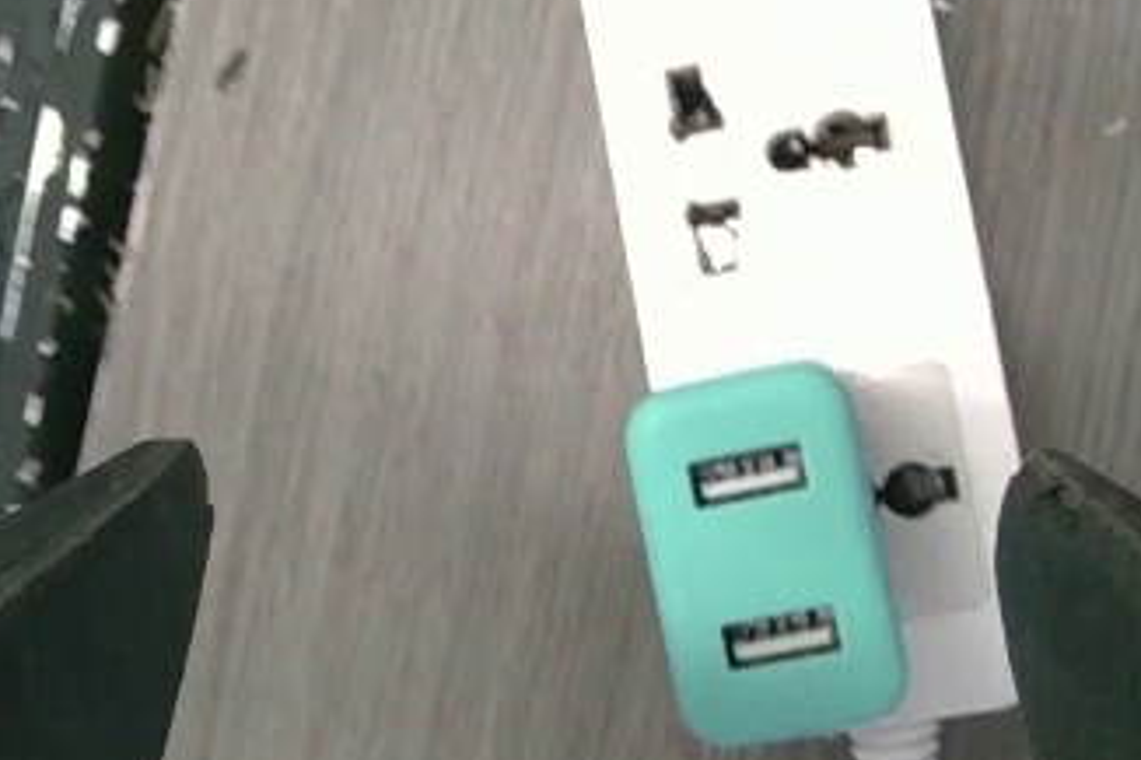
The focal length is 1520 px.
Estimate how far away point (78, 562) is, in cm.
11.8
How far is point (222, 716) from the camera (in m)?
0.255
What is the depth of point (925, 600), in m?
0.205
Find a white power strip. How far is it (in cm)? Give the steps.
Location: (785, 166)
Edges: (620, 211), (957, 147)
Apparent size = √((957 − 620)² + (211 − 147)²) = 343 px
Actual size ≈ 4.8 cm
Distance = focal length × actual size / apparent size = 1520 × 4.8 / 343 = 21.3 cm
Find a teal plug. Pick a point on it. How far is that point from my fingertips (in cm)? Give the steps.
Where the fingertips would meet: pixel (587, 483), depth ≈ 14.9 cm
Teal plug: pixel (743, 439), depth ≈ 16.5 cm
Ahead = object depth − fingertip depth = 16.5 − 14.9 = 1.6 cm
Right of the fingertips ≈ 1.7 cm
Down from the fingertips ≈ -0.3 cm
Distance = √(ahead² + right² + down²) = √(1.6² + 1.7² + (-0.3)²) = 2.4 cm
